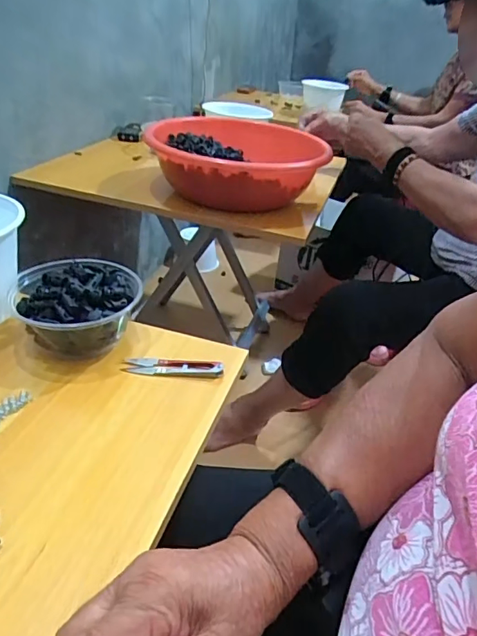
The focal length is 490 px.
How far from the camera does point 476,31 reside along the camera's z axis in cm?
86.8

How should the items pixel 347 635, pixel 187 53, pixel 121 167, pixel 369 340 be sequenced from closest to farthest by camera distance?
pixel 347 635, pixel 369 340, pixel 121 167, pixel 187 53

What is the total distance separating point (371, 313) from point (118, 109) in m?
0.790

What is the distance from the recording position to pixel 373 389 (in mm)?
344

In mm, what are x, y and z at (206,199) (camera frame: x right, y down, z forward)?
(-59, -216, 892)

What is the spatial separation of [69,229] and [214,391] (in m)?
1.017

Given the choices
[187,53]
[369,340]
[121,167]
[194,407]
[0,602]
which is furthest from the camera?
[187,53]

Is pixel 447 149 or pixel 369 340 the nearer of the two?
pixel 369 340

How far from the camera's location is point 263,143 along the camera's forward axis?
1.072 m

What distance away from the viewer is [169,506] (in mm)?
374

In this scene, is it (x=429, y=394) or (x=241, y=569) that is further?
(x=429, y=394)

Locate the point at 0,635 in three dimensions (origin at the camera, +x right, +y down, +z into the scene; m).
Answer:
(-0.141, 0.188, 0.292)

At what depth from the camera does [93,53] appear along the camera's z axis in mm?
1019

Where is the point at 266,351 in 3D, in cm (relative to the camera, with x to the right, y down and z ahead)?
(8.1, 9.6, 138.4)

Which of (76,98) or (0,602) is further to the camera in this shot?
(76,98)

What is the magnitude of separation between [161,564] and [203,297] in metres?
1.033

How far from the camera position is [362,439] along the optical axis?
12.70 inches

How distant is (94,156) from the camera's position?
108.6 cm

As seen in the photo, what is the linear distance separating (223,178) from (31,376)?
18.96 inches

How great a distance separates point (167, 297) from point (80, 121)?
1.643ft

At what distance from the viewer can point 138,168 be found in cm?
106.0

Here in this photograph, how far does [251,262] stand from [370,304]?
102.0cm

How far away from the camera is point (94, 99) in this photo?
1111mm
